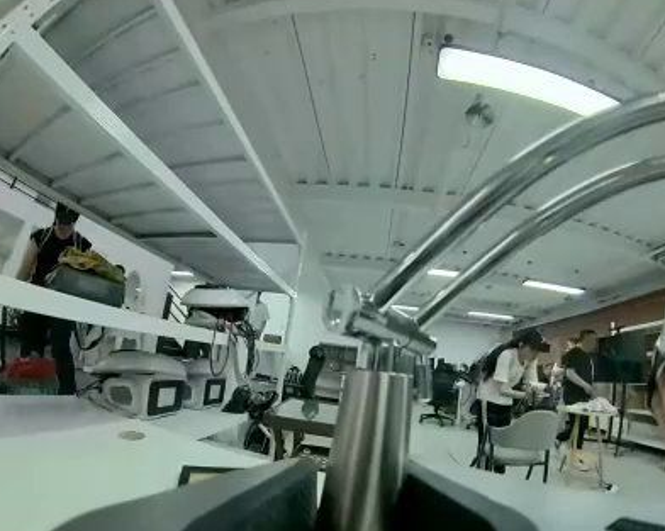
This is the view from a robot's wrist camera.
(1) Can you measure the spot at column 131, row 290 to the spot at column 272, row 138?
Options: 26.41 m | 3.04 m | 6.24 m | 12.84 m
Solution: 3.04 m
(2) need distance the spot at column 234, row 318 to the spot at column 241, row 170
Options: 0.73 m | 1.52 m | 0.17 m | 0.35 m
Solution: 0.73 m
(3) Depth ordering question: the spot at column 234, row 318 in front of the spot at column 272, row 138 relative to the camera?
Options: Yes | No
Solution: Yes
